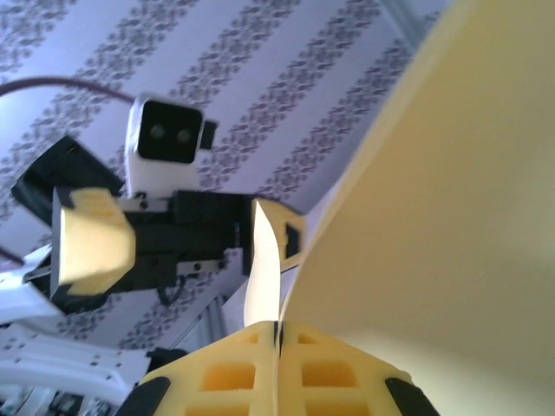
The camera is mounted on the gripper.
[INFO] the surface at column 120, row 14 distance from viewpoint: 0.60 m
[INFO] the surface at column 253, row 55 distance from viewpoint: 0.68 m
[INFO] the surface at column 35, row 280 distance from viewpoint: 0.31 m
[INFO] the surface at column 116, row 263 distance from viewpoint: 0.15 m
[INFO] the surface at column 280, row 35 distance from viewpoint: 0.68 m
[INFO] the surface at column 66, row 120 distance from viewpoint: 0.62 m
